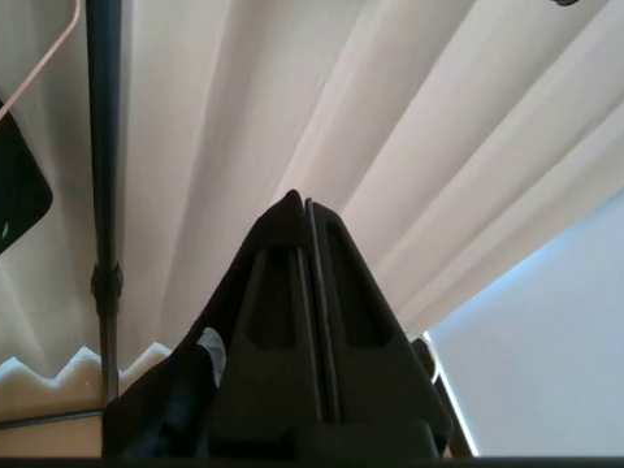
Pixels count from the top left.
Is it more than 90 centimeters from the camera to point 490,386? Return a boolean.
true

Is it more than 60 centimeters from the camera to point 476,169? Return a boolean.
true

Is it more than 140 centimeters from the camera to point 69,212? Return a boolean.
false

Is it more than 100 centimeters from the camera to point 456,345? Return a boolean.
true

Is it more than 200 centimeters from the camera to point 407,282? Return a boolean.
false

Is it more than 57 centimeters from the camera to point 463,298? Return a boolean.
true

